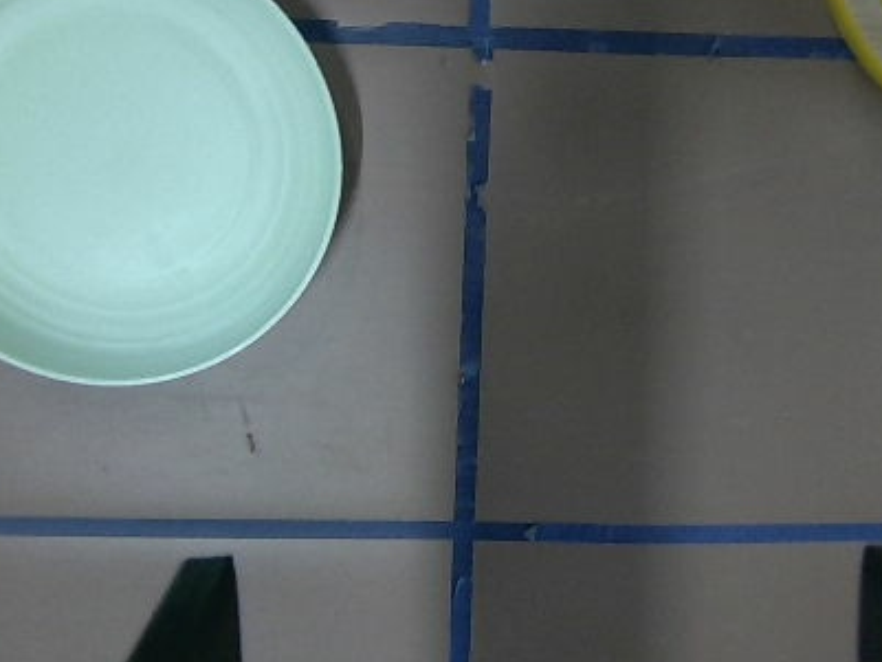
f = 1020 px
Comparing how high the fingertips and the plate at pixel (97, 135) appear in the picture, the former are lower.
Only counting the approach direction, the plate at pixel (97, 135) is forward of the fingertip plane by 29.7 cm.
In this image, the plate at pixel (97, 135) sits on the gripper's left.
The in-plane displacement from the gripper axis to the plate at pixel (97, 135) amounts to 17.6 cm left and 5.9 cm up.
